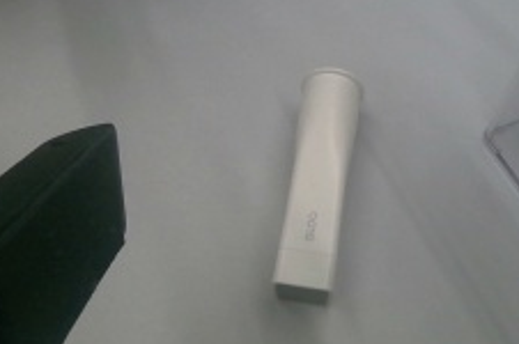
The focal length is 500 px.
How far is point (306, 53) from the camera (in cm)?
24.5
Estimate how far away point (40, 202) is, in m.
0.066
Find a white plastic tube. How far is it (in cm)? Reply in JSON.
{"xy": [331, 88], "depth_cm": 20.0}
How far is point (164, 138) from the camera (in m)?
0.213
